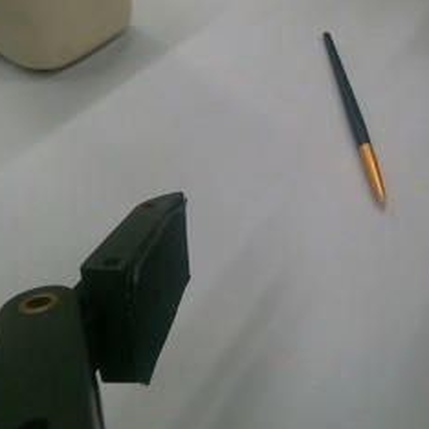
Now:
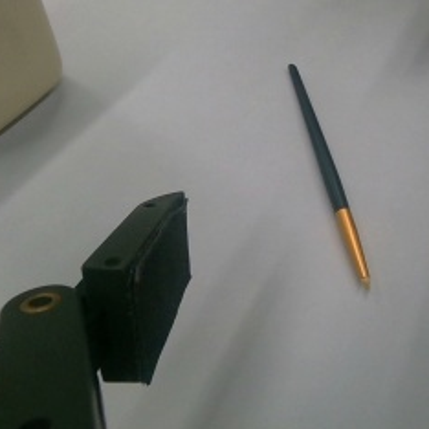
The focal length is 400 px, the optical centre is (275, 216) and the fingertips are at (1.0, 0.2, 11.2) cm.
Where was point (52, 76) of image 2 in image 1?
[123, 20]
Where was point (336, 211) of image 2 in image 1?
[359, 147]
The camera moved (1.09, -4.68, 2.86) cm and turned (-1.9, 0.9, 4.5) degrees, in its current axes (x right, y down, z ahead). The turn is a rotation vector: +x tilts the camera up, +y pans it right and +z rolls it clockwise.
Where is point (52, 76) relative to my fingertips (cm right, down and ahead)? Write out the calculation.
Same point in image 1: (123, 20)
Lens distortion: small
Without the rotation = (123, 20) rotated by (1.9, -0.9, -4.5) degrees = (97, 15)
Parallax in y = 15 - 76 = -61 px
Pixels from centre = 15 - 216 = -201 px
Depth = (focal length · move down - pixels from centre · move ahead) / parallax = (400 · (-4.68) - (-201) · 2.86) / (-61) = (-1872 - (-574.86)) / (-61) = -1297.14 / (-61) = 21.3 cm
Right of the camera ≈ -12.0 cm
Down from the camera ≈ -7.6 cm
From the fingertips = (right, down, depth) - fingertips = (-12.0, -7.6, 21.3) - (1.0, 0.2, 11.2) = (-13.0, -7.8, 10.1) cm
If I closed now, would that point be between the fingertips? no
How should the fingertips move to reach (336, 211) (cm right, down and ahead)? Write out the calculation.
Same point in image 1: (359, 147)
Lens distortion: small
Without the rotation = (359, 147) rotated by (1.9, -0.9, -4.5) degrees = (347, 127)
Parallax in y = 127 - 211 = -84 px
Pixels from centre = 127 - 216 = -89 px
Depth = (focal length · move down - pixels from centre · move ahead) / parallax = (400 · (-4.68) - (-89) · 2.86) / (-84) = (-1872 - (-254.54)) / (-84) = -1617.46 / (-84) = 19.3 cm
Right of the camera = (x - centre x) · depth / focal length = (336 - 275) · 19.3 / 400 = 2.9 cm
Down from the camera = (y - centre y) · depth / focal length = (211 - 216) · 19.3 / 400 = -0.2 cm
From the fingertips = (right, down, depth) - fingertips = (2.9, -0.2, 19.3) - (1.0, 0.2, 11.2) = (1.9, -0.4, 8.1) cm
If I closed now, would that point be between the fingertips? no
